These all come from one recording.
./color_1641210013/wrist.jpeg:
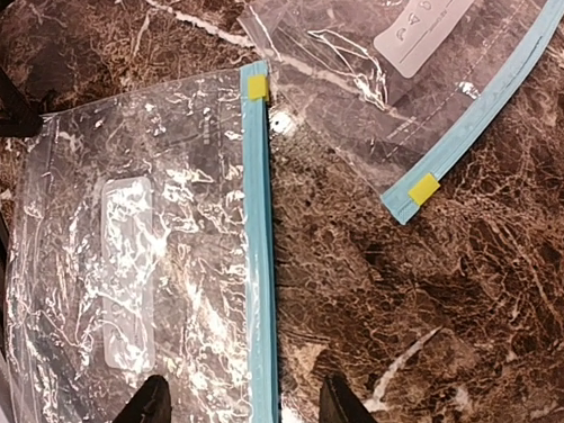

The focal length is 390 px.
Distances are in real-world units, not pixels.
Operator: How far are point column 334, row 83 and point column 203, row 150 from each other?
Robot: Somewhere around 8.0 centimetres.
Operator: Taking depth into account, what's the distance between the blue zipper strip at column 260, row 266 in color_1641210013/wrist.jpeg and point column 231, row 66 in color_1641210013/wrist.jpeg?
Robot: roughly 11.5 centimetres
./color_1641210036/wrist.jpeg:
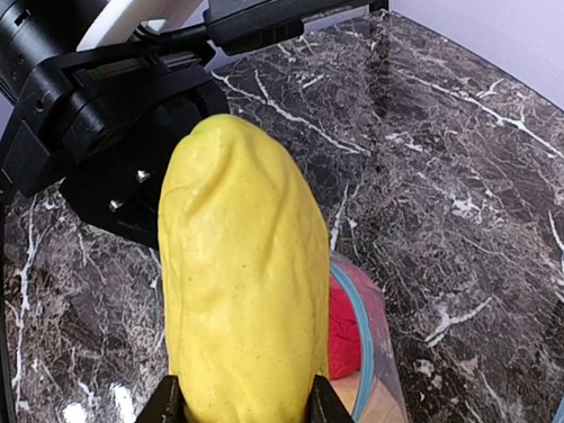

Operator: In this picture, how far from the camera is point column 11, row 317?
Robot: 32.0 centimetres from the camera.
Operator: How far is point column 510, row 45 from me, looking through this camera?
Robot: Approximately 47.8 centimetres.
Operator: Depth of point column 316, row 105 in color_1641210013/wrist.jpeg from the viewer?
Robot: Depth: 19.7 centimetres.
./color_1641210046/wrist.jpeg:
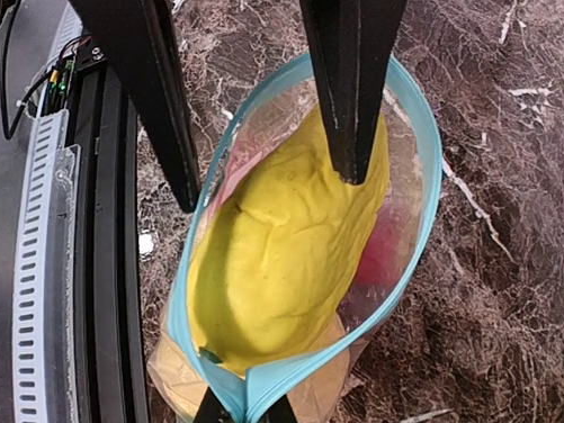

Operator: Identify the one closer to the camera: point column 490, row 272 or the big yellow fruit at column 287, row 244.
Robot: The nearer one is the big yellow fruit at column 287, row 244.
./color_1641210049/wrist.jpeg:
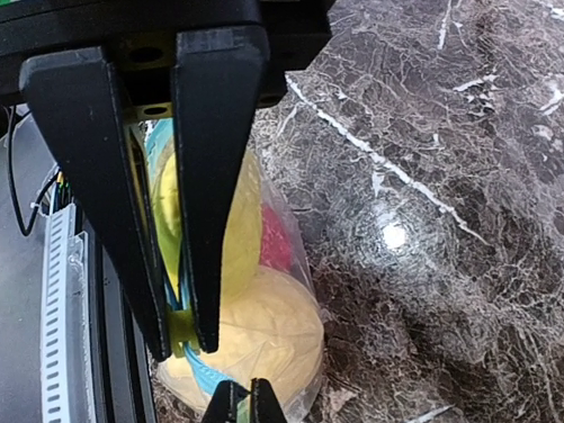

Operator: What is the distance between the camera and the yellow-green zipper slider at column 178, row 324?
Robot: It's about 9.7 centimetres away.
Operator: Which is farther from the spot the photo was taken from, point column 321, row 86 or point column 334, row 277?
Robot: Point column 321, row 86 is further away.
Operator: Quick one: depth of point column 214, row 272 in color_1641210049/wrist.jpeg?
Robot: That's 8.8 centimetres.
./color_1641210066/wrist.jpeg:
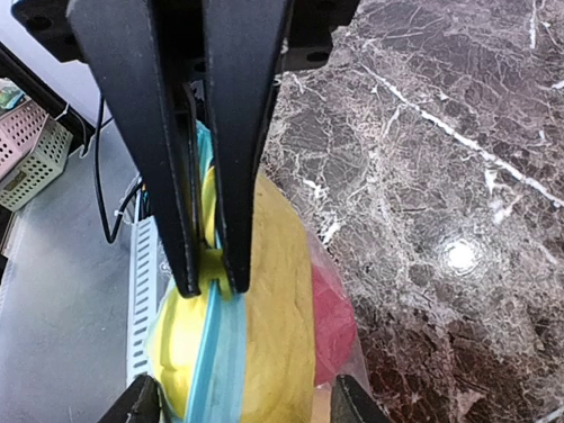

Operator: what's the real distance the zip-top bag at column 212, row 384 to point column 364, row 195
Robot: Around 22.6 centimetres, point to point.
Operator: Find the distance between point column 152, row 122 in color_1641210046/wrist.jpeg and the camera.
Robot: Depth: 7.8 centimetres.
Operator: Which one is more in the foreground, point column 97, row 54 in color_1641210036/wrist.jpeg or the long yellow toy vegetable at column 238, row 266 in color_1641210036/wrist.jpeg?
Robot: It's the long yellow toy vegetable at column 238, row 266 in color_1641210036/wrist.jpeg.
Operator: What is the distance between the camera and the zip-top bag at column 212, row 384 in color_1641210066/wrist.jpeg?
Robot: It's 8.5 centimetres away.
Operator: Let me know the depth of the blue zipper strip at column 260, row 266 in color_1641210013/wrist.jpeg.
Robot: About 18.5 centimetres.
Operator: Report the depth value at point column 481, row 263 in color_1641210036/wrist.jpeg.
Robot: 30.5 centimetres, roughly.
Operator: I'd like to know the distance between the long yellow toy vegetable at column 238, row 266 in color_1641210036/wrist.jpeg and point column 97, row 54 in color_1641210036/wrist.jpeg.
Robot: I get 8.0 centimetres.
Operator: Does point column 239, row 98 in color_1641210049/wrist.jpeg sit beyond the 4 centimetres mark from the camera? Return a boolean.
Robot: True
